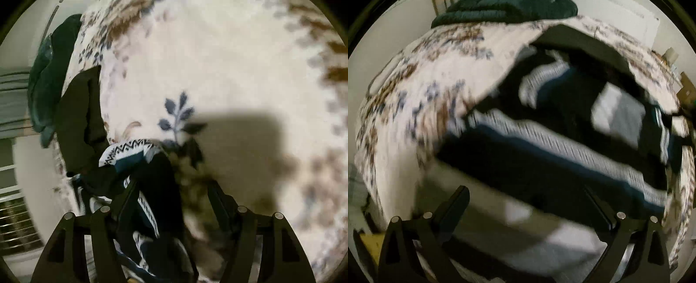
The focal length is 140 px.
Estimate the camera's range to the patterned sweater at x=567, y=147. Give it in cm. About 18.5 cm.
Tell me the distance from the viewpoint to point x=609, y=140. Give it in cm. About 18.7 cm.
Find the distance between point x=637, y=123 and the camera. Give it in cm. About 19.6 cm.
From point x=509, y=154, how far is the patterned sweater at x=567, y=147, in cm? About 8.1 cm.
